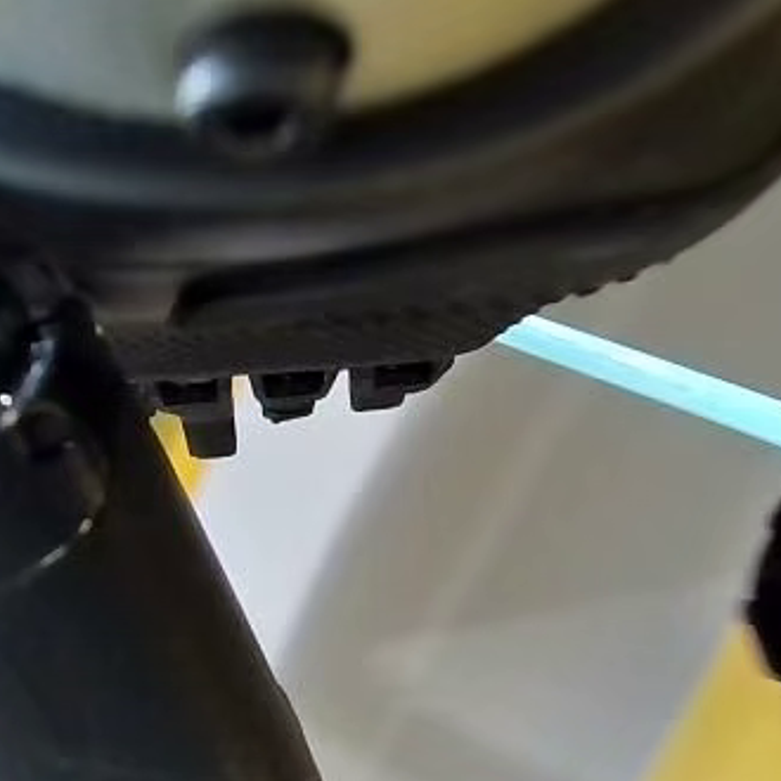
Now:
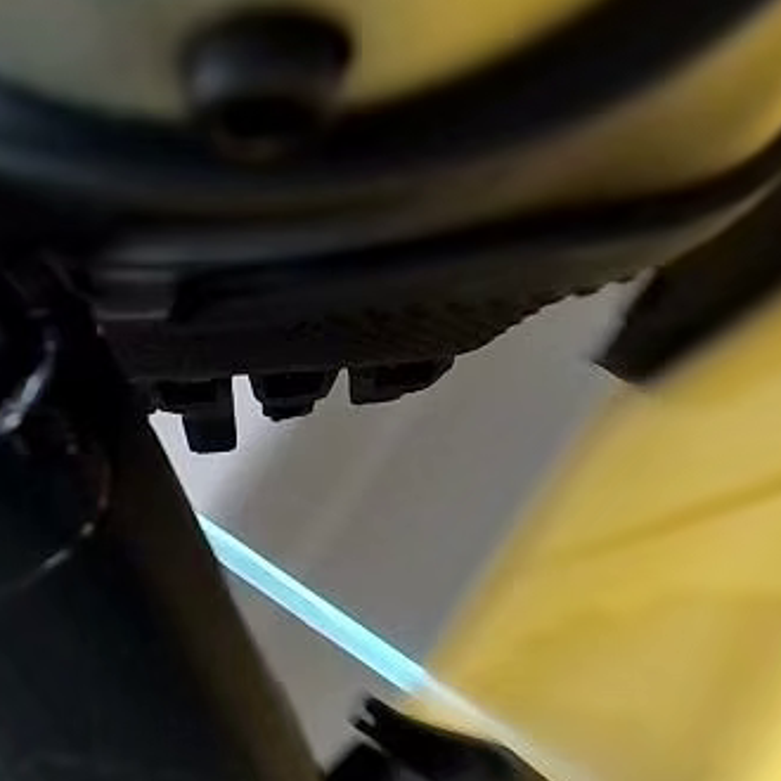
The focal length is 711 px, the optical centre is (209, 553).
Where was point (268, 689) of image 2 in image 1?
on the gripper
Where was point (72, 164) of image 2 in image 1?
on the gripper
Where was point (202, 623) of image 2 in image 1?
on the gripper
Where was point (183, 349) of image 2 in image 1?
on the gripper
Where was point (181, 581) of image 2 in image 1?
on the gripper
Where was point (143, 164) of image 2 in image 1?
on the gripper
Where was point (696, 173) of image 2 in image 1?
on the gripper
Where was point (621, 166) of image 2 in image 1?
on the gripper
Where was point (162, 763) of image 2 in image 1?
on the gripper
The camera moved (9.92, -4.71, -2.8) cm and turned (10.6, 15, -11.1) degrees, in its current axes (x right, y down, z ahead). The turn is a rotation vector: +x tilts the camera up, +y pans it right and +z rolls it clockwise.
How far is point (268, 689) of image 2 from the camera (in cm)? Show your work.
Same point in image 1: it moves with the camera, so can't triangulate
Depth ≈ 7.0 cm
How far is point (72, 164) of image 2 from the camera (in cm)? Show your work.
Same point in image 1: it moves with the camera, so can't triangulate
Depth ≈ 4.5 cm
